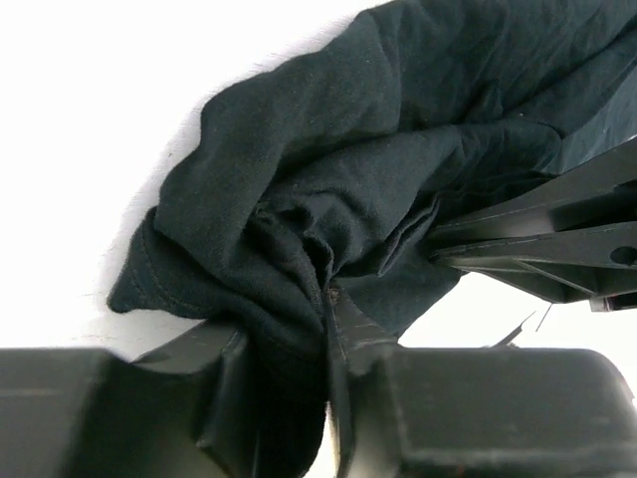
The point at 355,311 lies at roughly 0.107 metres from the camera.
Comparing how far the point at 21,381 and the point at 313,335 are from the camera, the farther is the point at 313,335.
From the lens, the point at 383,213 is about 0.139 metres away.
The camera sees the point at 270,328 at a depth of 0.103 metres.
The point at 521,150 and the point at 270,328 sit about 0.179 metres from each other.
